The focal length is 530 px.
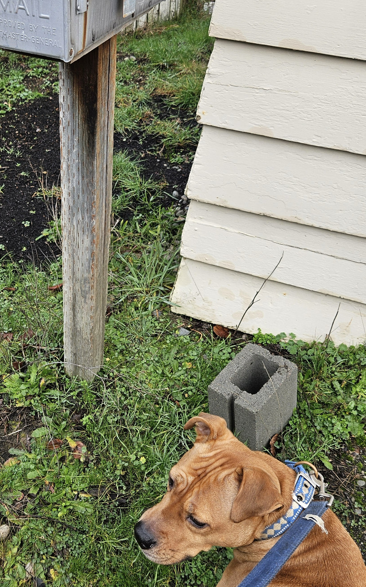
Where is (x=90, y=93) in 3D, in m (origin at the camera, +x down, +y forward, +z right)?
(-0.77, 2.03, -0.36)

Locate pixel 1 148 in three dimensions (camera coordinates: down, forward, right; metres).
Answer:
(-1.32, 4.77, -1.65)

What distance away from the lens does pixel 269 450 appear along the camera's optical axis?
8.97ft

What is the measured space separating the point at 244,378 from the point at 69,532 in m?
1.13

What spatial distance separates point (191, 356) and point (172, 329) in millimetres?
294

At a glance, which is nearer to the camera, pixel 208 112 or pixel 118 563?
pixel 118 563

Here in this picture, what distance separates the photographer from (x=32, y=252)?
376cm

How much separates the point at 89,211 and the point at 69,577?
1.56 metres

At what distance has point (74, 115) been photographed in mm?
2084

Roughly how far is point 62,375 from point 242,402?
105 cm

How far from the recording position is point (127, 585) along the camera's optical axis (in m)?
2.24

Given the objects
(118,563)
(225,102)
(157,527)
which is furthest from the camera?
(225,102)

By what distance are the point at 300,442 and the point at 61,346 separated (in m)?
1.41

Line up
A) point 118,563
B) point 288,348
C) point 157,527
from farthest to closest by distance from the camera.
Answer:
point 288,348 → point 118,563 → point 157,527

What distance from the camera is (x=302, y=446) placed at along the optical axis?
2.76 m

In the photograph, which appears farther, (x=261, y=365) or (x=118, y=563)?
(x=261, y=365)

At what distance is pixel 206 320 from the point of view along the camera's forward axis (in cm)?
348

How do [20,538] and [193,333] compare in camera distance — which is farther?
[193,333]

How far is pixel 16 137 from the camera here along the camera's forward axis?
16.2 feet

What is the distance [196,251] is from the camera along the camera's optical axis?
3.28 m

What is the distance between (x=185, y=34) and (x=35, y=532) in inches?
247

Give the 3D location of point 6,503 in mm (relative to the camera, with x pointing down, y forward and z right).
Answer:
(963, 2426, -811)

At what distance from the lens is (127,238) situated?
3.86 m
